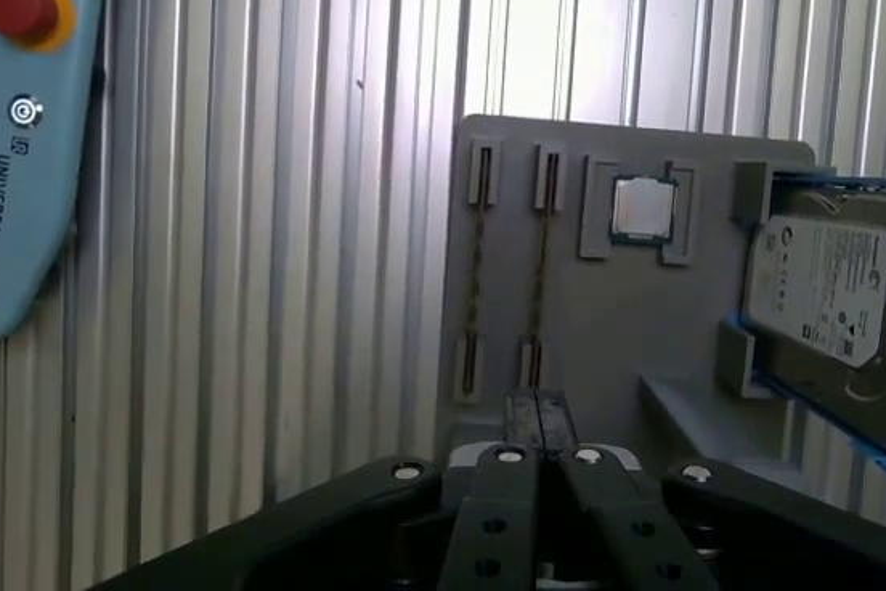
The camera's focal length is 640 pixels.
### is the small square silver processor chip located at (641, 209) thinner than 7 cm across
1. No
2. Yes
2

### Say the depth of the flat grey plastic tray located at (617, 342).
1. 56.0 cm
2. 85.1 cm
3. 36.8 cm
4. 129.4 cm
3

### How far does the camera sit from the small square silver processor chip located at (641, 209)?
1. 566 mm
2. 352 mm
2

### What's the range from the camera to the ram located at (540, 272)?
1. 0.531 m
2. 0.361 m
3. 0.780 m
2

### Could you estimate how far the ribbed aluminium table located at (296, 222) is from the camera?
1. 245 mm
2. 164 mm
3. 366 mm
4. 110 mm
3

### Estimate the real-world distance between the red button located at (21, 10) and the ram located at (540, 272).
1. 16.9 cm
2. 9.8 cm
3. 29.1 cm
3

